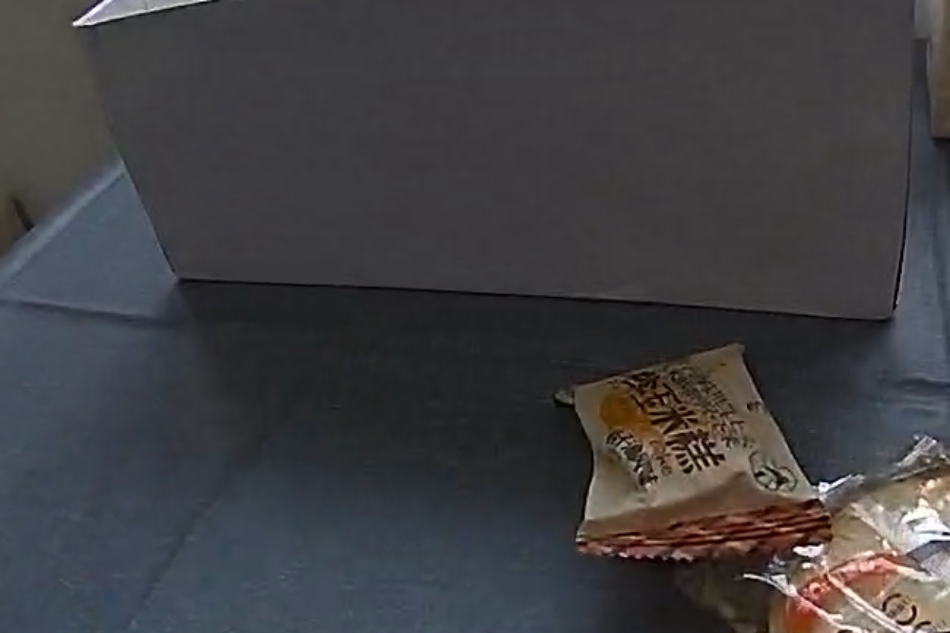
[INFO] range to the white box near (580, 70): 244 millimeters
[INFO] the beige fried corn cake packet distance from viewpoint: 212 millimeters
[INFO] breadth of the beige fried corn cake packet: 52 millimeters
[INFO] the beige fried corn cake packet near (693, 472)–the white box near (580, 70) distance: 118 millimeters
